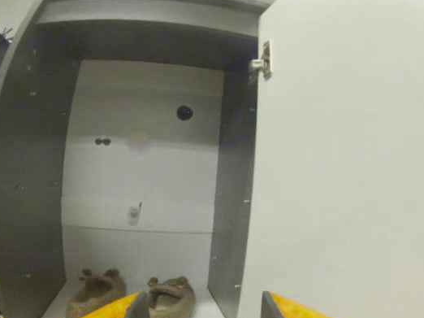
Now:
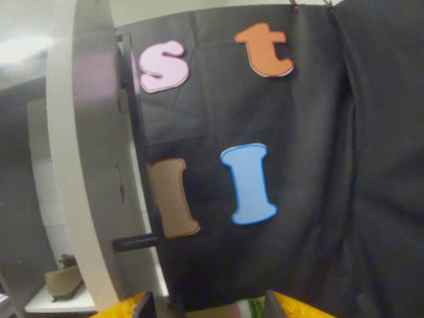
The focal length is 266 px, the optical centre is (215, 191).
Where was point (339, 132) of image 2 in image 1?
hidden
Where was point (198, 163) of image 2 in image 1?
hidden
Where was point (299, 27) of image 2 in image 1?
hidden
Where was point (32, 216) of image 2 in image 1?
[50, 209]
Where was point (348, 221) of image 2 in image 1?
hidden
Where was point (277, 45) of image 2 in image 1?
hidden
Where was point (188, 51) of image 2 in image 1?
hidden
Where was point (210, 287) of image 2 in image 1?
out of view
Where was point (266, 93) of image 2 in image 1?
hidden
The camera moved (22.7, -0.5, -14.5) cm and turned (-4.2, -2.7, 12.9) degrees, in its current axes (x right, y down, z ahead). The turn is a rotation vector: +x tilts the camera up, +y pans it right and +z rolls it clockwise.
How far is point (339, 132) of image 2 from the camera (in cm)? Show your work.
In image 1: hidden, so can't triangulate
Estimated depth ~ 93.6 cm
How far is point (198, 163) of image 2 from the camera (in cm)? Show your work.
In image 1: hidden, so can't triangulate
Estimated depth ~ 95.5 cm
